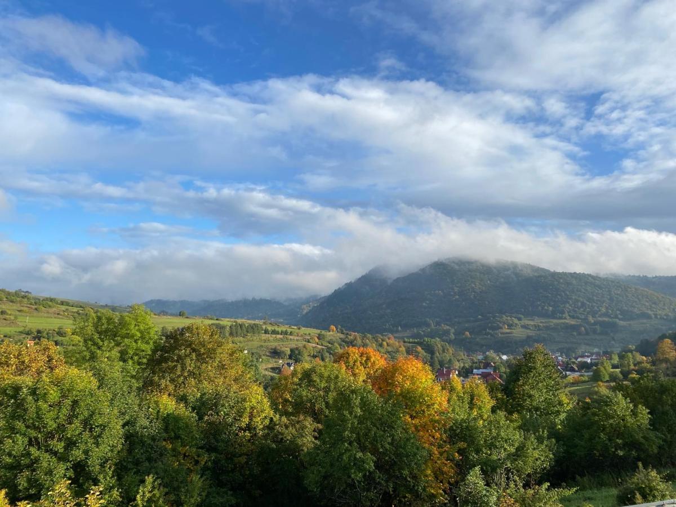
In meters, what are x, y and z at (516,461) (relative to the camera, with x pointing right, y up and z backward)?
(9.45, -11.00, -20.95)

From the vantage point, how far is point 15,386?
2117 centimetres

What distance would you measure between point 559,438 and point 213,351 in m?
32.5

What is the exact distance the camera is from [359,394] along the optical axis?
81.3 feet

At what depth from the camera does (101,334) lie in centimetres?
4400

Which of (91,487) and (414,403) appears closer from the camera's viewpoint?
(91,487)

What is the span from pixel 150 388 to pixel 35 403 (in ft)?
63.9

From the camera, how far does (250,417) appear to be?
30.2 meters

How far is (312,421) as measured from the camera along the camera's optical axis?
35000mm

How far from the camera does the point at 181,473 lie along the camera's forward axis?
2255 cm

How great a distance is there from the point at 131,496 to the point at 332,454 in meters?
10.5

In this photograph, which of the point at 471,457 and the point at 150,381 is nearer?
the point at 471,457

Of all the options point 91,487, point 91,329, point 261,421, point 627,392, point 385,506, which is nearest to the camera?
point 91,487

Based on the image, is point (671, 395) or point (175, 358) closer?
point (671, 395)

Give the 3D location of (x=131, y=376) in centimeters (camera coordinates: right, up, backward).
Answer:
(-2099, -1251, -4031)

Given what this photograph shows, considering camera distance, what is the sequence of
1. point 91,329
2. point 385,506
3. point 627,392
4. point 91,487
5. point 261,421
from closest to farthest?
point 91,487 < point 385,506 < point 261,421 < point 627,392 < point 91,329

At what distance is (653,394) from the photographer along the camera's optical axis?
3397 cm

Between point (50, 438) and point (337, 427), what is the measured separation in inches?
591

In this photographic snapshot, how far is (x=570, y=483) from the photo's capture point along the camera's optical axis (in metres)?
27.4

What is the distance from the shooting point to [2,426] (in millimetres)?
19688

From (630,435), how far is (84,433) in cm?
3551

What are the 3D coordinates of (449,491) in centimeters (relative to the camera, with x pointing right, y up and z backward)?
(668, -1430, -2383)

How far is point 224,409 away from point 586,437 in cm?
2691
